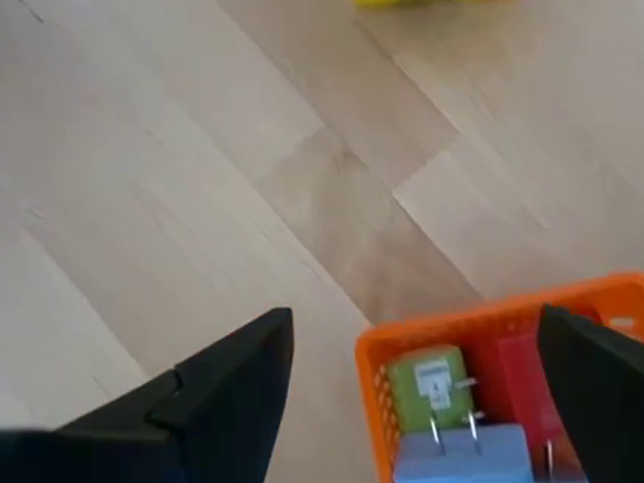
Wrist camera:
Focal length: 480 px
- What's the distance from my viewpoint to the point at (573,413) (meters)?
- Roughly 0.086 meters.
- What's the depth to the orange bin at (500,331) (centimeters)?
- Roughly 18.2 centimeters from the viewpoint.
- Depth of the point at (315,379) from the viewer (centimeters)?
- 22.4 centimeters or so.
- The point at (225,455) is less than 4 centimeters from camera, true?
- no
